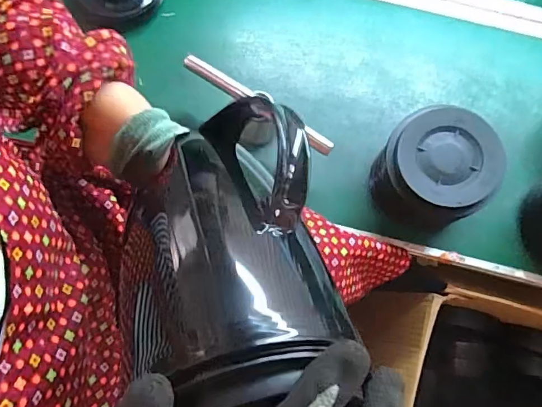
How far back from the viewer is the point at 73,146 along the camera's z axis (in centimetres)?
33.3

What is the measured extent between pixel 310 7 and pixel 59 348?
0.551 m

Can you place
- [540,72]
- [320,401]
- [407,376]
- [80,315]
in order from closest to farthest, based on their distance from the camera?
1. [320,401]
2. [80,315]
3. [407,376]
4. [540,72]

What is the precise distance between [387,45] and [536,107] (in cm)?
21.7

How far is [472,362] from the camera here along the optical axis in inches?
27.32

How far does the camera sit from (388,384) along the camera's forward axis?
0.704ft

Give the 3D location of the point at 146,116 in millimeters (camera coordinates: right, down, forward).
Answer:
(-94, -64, 334)

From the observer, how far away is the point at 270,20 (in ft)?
2.094

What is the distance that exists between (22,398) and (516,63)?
0.696 meters

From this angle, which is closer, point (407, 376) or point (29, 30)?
point (29, 30)

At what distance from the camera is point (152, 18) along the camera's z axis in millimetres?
613

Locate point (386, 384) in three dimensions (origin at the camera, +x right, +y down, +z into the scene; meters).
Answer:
(0.055, 0.088, 0.215)

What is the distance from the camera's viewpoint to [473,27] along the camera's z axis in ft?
2.170

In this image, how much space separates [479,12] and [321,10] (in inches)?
8.58

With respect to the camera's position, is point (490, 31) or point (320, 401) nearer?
point (320, 401)

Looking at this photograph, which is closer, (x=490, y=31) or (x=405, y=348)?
(x=405, y=348)

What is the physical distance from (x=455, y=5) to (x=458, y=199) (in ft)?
1.079

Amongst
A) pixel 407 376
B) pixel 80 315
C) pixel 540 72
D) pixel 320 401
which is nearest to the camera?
pixel 320 401

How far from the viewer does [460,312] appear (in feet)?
2.427

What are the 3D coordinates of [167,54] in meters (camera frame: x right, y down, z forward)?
(-0.144, -0.201, 0.616)

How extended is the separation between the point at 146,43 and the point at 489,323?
0.659 m

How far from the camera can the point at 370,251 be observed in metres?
0.501

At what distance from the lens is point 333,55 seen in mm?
634
